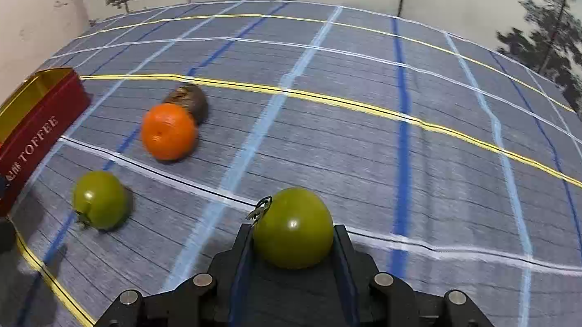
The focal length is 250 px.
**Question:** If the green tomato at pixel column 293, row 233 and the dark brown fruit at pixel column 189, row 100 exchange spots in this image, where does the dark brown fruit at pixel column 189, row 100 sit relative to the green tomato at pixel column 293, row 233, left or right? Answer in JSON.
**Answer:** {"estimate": "right"}

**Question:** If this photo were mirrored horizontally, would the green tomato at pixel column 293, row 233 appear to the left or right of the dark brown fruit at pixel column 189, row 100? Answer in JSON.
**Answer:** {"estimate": "left"}

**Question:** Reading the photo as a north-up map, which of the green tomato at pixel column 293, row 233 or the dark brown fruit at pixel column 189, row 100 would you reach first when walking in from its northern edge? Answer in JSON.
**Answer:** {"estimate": "the dark brown fruit"}

